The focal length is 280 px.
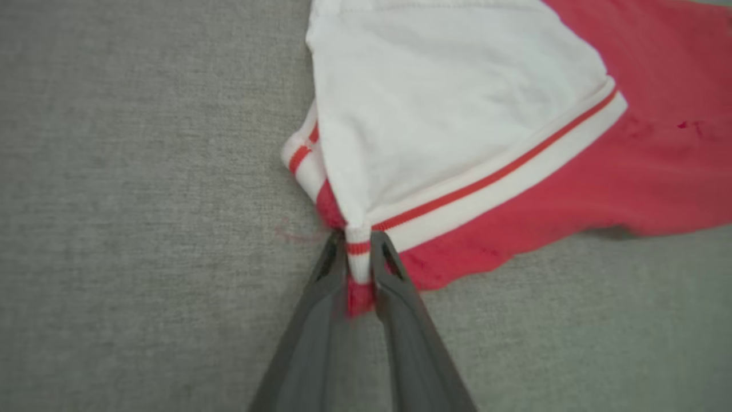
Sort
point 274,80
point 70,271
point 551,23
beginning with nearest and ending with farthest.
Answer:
point 70,271 < point 274,80 < point 551,23

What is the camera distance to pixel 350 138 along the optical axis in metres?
0.100

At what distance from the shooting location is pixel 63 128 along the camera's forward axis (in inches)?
3.49

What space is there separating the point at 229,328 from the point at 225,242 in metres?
0.027

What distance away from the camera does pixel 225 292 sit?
89 millimetres

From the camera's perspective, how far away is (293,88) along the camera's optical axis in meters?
0.113

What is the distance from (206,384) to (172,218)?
5.3 centimetres

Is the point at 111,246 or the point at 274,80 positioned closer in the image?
the point at 111,246

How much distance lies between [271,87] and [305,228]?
0.059 metres

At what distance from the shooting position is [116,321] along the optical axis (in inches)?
3.17

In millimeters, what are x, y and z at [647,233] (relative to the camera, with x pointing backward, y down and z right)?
(-132, 7, 140)

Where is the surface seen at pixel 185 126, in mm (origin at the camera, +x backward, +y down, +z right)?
(-98, -34, -64)

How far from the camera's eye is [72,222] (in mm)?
83

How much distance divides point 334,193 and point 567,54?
0.137m

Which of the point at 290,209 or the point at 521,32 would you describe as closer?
the point at 290,209

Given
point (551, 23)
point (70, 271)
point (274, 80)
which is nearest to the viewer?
point (70, 271)

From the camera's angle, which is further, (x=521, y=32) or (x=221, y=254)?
(x=521, y=32)

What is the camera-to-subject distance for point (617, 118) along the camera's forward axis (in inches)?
5.23

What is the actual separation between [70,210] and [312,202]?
0.248 ft

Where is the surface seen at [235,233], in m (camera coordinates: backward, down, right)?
(-0.094, 0.005, -0.043)

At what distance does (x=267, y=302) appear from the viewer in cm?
9.2

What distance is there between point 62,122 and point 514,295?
178 millimetres

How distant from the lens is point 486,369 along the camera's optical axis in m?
0.103
